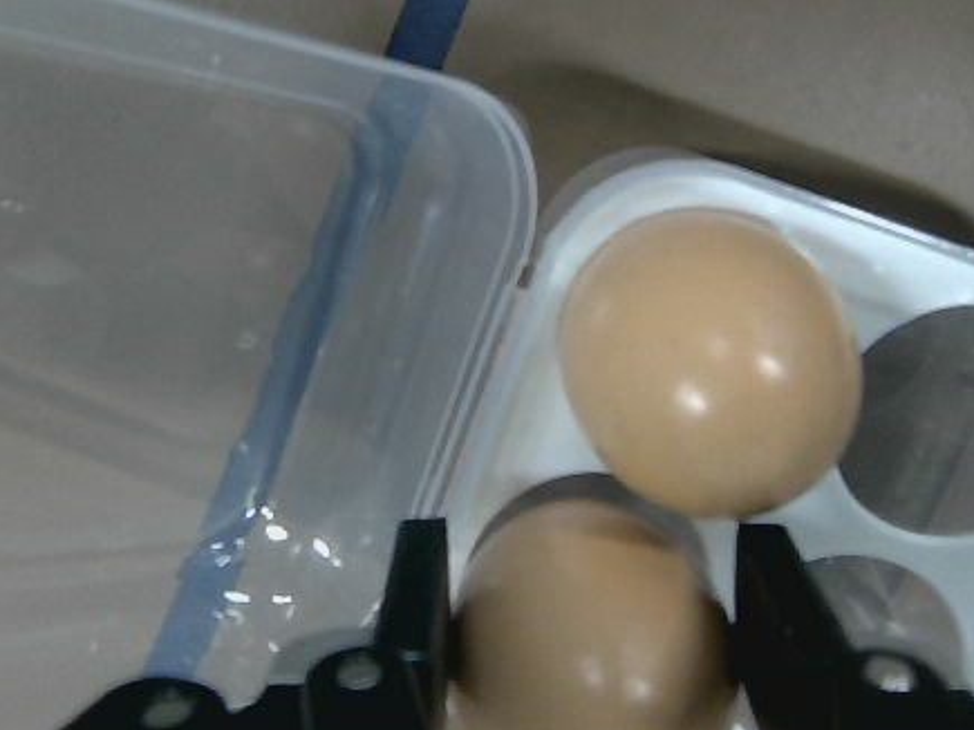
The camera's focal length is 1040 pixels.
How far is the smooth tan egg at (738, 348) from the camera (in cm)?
13.6
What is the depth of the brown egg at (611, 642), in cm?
13.7
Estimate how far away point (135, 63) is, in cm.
17.8
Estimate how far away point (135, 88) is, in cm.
17.8
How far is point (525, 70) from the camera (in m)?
0.181
